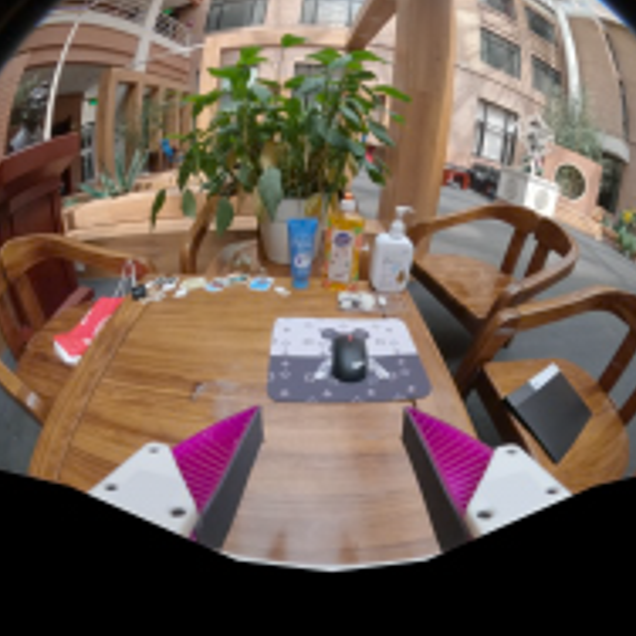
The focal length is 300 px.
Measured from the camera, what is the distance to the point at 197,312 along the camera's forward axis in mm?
578

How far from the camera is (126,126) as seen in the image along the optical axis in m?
3.94

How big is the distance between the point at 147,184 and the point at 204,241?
179.4 centimetres

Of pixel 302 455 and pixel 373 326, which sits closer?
pixel 302 455

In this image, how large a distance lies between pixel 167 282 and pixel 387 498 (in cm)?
65.9

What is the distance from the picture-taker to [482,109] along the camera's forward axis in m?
4.74

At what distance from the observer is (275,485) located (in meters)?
0.31

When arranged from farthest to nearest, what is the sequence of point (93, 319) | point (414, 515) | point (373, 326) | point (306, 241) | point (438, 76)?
point (438, 76) → point (93, 319) → point (306, 241) → point (373, 326) → point (414, 515)

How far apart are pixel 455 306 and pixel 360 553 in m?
0.95

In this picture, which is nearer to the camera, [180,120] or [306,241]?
[306,241]

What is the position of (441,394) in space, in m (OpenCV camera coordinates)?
(0.194, 0.123, 0.431)

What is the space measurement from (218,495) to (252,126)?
1027 millimetres

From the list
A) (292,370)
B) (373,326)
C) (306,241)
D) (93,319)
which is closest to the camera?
(292,370)

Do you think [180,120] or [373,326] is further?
[180,120]

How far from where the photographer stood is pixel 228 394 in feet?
1.37

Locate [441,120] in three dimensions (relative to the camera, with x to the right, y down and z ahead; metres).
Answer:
(0.673, -1.089, 1.257)

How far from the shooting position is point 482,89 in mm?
4405

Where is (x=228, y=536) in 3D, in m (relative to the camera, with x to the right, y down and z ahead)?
(-0.100, 0.238, 0.242)

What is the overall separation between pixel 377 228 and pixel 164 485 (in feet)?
5.47

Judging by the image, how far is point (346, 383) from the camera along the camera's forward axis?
0.45 metres

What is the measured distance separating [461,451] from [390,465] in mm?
265

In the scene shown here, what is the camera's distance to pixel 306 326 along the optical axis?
55.9 centimetres

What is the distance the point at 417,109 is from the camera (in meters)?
1.26
